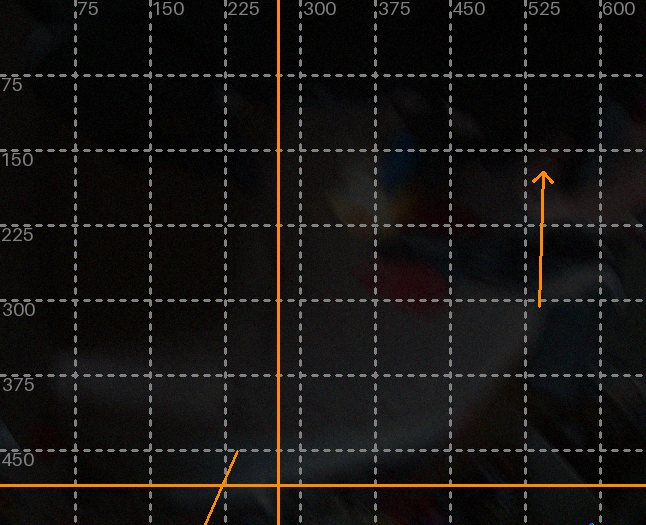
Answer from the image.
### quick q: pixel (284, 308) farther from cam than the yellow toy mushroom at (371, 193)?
yes

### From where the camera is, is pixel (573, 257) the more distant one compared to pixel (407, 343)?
no

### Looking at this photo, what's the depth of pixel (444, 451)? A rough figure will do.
about 72 cm

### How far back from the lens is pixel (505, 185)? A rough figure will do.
about 28 cm

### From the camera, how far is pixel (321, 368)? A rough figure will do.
about 29 cm

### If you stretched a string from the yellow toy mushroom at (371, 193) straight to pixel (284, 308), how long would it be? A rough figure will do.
about 13 cm

